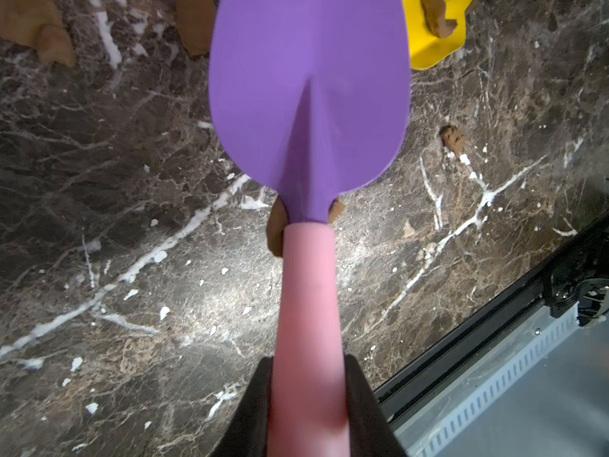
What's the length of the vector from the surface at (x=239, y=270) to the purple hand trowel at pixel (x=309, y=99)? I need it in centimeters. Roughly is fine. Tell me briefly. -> Around 13 centimeters, point to point.
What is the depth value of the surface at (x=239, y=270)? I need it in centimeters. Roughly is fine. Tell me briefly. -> About 18 centimeters from the camera.
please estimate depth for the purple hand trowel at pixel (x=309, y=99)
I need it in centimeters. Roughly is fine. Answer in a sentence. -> The purple hand trowel at pixel (x=309, y=99) sits about 9 centimeters away.
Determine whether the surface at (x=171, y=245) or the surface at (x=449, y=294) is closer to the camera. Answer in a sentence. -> That would be the surface at (x=171, y=245).
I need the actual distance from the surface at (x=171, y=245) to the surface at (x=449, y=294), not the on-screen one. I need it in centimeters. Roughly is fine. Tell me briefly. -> ~27 centimeters
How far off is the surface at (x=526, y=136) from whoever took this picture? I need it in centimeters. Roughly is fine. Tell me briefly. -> Maybe 27 centimeters.
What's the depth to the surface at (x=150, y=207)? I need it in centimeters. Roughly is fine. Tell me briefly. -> Close to 16 centimeters.
